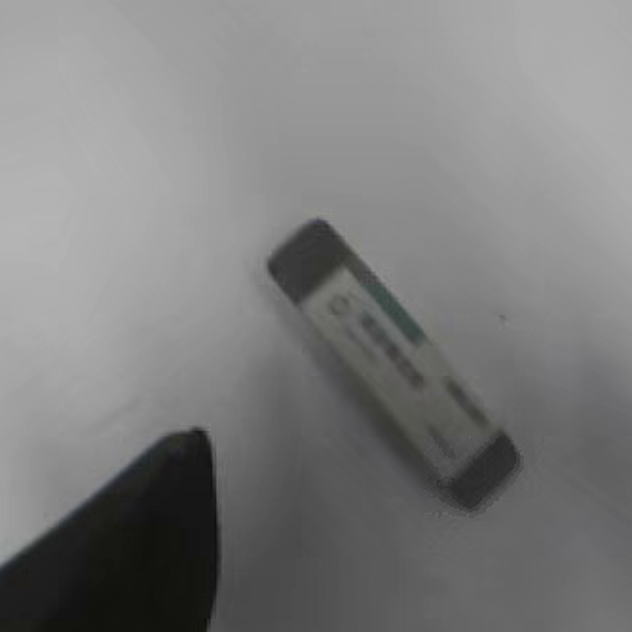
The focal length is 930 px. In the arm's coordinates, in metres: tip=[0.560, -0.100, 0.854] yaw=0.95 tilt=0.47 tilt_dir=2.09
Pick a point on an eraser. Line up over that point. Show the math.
Eraser: at (395, 363)
Where the gripper would land: (365, 444)
Gap right in the picture ≈ 0.005 m
Gap up in the picture ≈ 0.017 m
Picture right, in the arm's axes = (cos(yaw), sin(yaw)) = (cos(0.95), sin(0.95)) = (0.582, 0.813)
Picture up, in the arm's axes = (-sin(yaw), cos(yaw)) = (-0.813, 0.582)
Move = gap right · picture right + gap up · picture up = 0.005 · (0.582, 0.813) + 0.017 · (-0.813, 0.582) = (-0.011, 0.014) m
New position = tip + move = (0.560, -0.100) + (-0.011, 0.014) = (0.549, -0.086) m
Length of the move = √((-0.011)² + 0.014²) = 0.018 m
Lined up already (within 0.02 m)? 0.018 < 0.02, so yes
